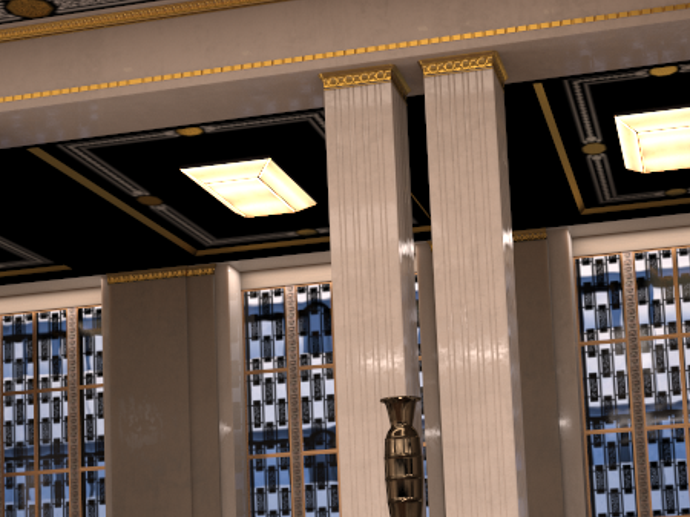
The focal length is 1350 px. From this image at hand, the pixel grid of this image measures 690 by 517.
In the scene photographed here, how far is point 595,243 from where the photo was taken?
66.8 ft

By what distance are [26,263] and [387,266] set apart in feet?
31.6

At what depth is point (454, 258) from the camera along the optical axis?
13246 millimetres

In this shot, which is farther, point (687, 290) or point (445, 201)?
point (687, 290)

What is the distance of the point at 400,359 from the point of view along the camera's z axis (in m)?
13.2

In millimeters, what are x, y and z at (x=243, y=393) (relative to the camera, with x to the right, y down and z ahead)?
(-1603, 2126, 21256)

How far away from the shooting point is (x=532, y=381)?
19.5 metres

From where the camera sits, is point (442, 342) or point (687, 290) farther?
point (687, 290)

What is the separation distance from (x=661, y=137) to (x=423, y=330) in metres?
5.43

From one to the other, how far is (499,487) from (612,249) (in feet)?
27.5

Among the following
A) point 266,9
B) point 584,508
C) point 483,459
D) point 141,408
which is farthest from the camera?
point 141,408

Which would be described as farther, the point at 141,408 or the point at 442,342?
the point at 141,408

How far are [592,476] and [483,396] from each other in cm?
736

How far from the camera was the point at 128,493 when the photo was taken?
20766 mm

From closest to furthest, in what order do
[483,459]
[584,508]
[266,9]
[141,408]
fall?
1. [483,459]
2. [266,9]
3. [584,508]
4. [141,408]

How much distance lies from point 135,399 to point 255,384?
1866mm

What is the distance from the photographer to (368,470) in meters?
13.0

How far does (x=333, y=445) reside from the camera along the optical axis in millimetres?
20752

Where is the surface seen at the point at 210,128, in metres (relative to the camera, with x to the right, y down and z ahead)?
(-1.53, -1.47, 15.91)

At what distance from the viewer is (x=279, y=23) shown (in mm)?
14137

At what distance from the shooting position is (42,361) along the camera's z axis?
882 inches

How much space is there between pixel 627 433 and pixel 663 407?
64 centimetres

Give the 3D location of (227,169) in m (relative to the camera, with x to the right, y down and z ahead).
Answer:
(-1.44, -1.07, 17.05)
